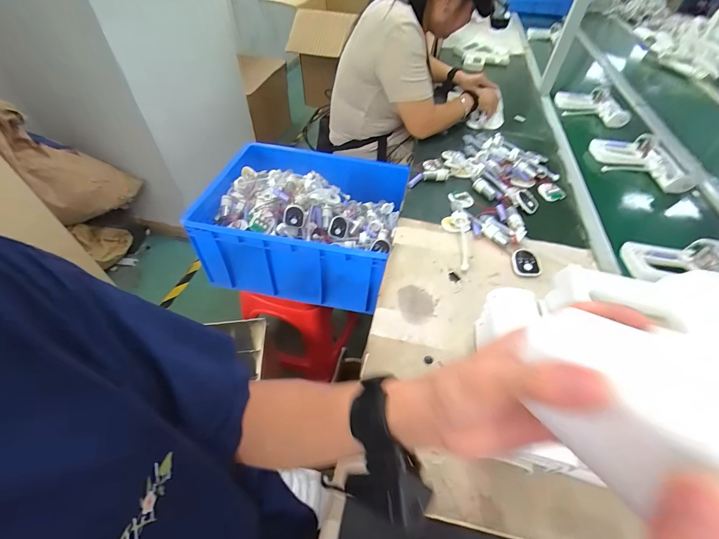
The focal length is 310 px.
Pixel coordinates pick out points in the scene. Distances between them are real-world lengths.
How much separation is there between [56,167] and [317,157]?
0.985 metres

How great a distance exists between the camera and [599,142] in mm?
937

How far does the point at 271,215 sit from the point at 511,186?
0.606 m

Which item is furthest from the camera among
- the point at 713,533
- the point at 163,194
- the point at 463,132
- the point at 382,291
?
the point at 163,194

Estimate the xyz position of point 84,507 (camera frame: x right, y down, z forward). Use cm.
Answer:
(-14.1, 12.2, 16.2)

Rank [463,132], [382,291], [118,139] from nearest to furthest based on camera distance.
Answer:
[382,291] → [463,132] → [118,139]

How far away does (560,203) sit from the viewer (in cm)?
75.5

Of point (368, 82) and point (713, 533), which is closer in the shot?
point (713, 533)

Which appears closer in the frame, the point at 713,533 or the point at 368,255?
the point at 713,533

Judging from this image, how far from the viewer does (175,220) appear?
1.618 m

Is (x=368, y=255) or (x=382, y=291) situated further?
(x=368, y=255)

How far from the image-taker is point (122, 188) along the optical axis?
4.311 feet

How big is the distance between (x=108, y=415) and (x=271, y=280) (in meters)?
0.651

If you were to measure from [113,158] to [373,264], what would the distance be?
1.342 meters

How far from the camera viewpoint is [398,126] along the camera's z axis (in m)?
0.978

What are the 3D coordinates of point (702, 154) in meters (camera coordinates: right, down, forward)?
(1.524, -0.511, 1.400)

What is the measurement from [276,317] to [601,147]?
3.603 feet

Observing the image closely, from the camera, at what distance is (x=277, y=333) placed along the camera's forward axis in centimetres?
98.7

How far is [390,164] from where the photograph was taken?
101.4 centimetres

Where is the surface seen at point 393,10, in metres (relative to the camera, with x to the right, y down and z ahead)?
(0.081, -0.613, 0.744)

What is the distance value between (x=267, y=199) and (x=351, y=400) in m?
0.644

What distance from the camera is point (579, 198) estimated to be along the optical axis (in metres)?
0.767

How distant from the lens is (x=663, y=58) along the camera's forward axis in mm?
1448
